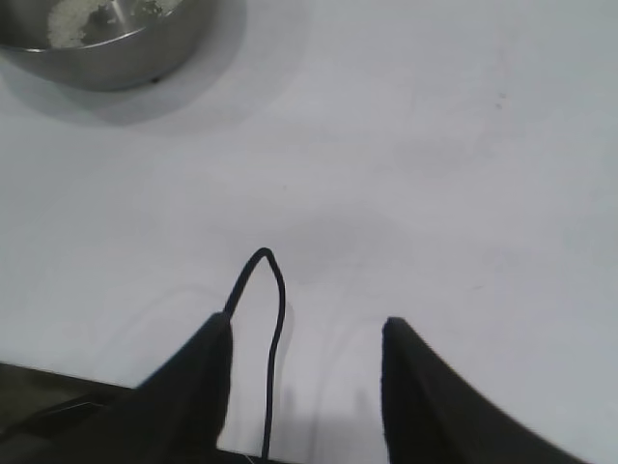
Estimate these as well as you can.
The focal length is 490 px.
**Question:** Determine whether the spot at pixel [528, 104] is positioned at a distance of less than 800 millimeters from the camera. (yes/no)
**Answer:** yes

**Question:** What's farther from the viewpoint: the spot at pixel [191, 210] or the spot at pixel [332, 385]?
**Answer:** The spot at pixel [191, 210] is further away.

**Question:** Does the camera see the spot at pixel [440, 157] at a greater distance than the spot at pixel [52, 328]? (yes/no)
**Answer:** yes

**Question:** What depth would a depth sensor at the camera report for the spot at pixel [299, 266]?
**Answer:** 296 millimeters.

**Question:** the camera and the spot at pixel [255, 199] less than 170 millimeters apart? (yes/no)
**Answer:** no

